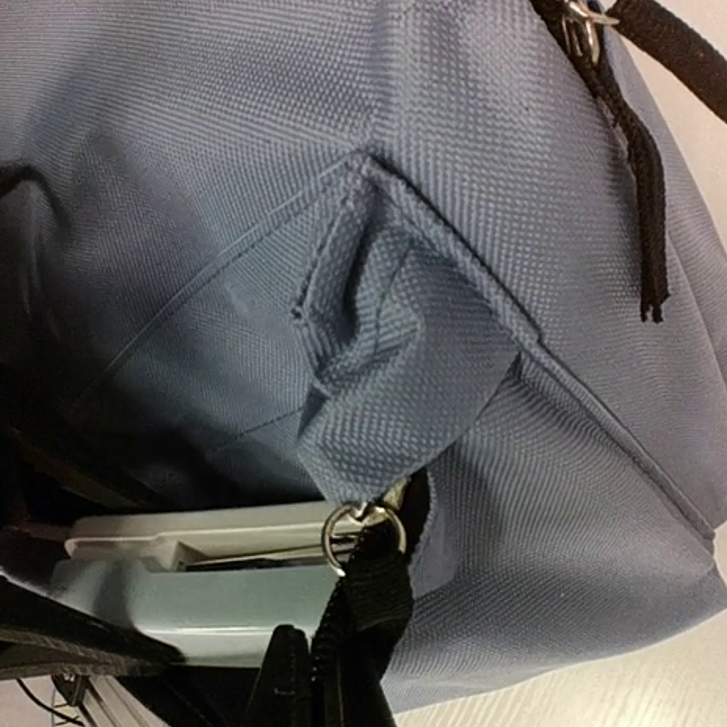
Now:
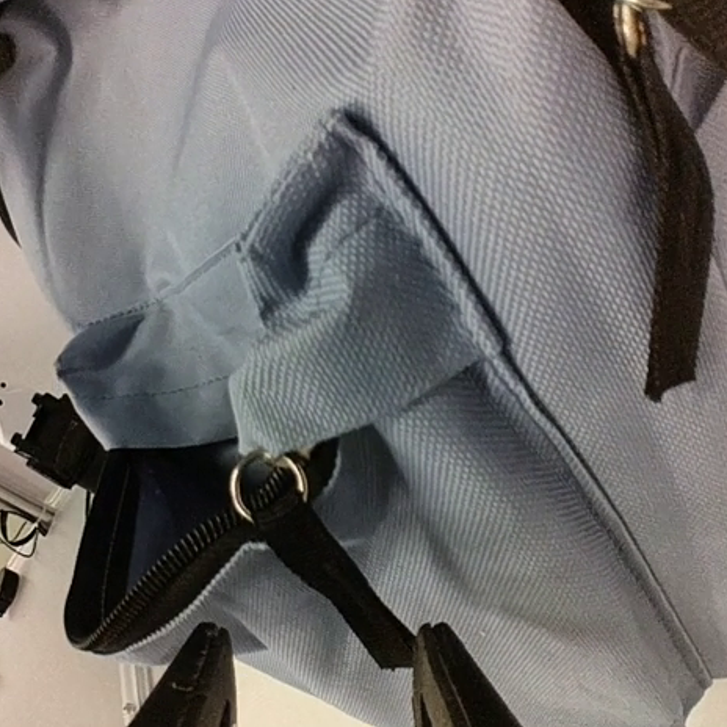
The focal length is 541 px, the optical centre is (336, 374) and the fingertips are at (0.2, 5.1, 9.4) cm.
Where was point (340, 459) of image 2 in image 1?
[433, 489]
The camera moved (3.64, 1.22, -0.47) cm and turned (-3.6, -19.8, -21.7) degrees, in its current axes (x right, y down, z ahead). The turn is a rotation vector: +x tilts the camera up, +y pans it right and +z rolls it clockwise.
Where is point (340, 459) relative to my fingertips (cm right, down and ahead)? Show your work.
Same point in image 1: (433, 489)
Lens distortion: small
With the camera's turn undone = (433, 489) rotated by (3.6, 19.8, 21.7) degrees = (588, 534)
Disparity in x = 588 − 340 = 248 px
Pixels from centre = 588 − 336 = 252 px
Depth = (focal length × move right − pixels from centre × move ahead) / disparity = (541 × 3.64 − 252 × (-0.47)) / 248 = (1969.24 − (-118.44)) / 248 = 2087.68 / 248 = 8.4 cm
Right of the camera = (x − centre x) × depth / focal length = (340 − 336) × 8.4 / 541 = 0.1 cm
Down from the camera = (y − centre y) × depth / focal length = (459 − 374) × 8.4 / 541 = 1.3 cm
From the fingertips = (right, down, depth) − fingertips = (0.1, 1.3, 8.4) − (0.2, 5.1, 9.4) = (-0.1, -3.8, -1.0) cm
Between the fingers? no
